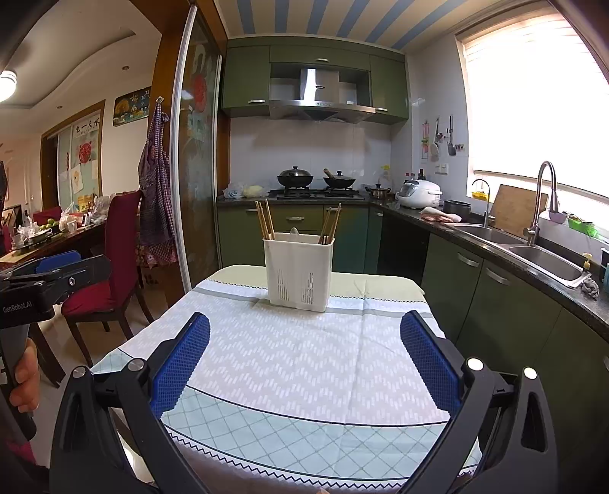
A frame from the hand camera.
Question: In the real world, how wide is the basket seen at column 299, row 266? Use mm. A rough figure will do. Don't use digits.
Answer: one hundred forty millimetres

